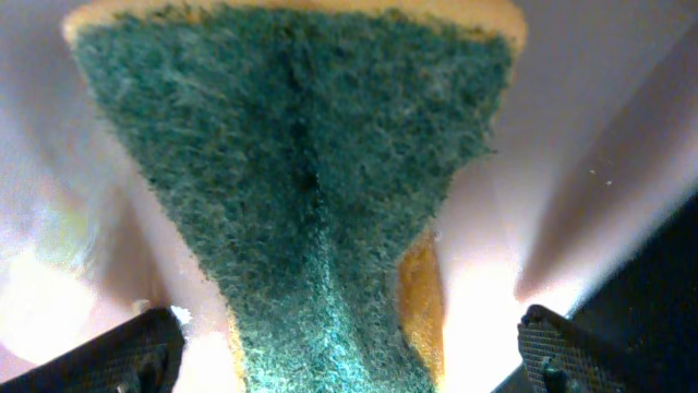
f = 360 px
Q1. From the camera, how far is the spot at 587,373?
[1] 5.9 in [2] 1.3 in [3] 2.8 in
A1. [3]

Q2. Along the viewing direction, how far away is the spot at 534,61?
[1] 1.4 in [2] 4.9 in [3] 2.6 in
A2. [3]

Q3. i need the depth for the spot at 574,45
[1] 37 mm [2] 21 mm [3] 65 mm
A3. [3]

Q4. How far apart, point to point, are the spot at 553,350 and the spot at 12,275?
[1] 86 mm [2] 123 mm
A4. [2]

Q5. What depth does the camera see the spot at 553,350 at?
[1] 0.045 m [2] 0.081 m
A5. [2]

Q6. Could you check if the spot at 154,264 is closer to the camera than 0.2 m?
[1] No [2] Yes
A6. [2]

